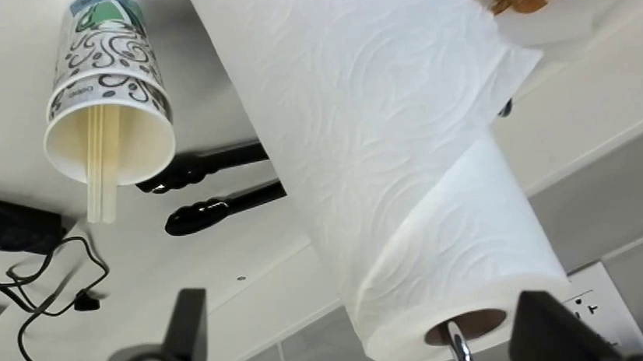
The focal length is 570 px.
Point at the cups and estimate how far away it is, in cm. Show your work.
Location: (107, 69)
Opposite edges: (54, 81), (163, 88)
Span in pixels = √((163 − 54)² + (88 − 81)²) = 109 px
True span ≈ 7.2 cm
Depth = focal length × true span ÷ span in pixels = 570 × 7.2 ÷ 109 = 37.7 cm
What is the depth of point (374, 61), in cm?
27.3
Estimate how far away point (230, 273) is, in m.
0.898
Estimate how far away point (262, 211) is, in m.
0.759
